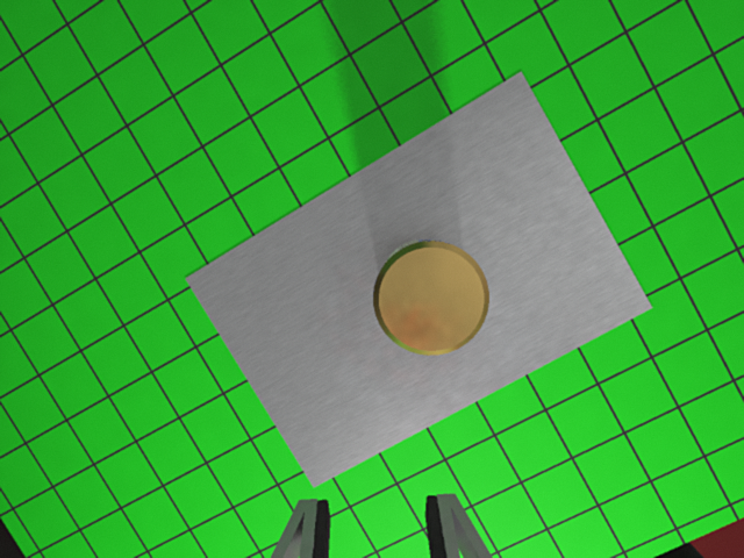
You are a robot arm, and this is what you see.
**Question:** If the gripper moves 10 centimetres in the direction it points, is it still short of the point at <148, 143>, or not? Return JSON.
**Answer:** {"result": true}

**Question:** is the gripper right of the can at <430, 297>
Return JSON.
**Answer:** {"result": false}

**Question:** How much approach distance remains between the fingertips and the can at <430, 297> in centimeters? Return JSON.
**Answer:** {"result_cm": 16.9}

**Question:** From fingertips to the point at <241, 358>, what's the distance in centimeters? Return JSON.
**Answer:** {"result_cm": 32.7}

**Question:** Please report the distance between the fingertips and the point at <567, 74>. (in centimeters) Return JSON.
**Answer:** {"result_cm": 37.7}

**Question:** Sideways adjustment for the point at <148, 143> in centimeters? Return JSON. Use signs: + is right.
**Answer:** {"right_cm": -19.2}

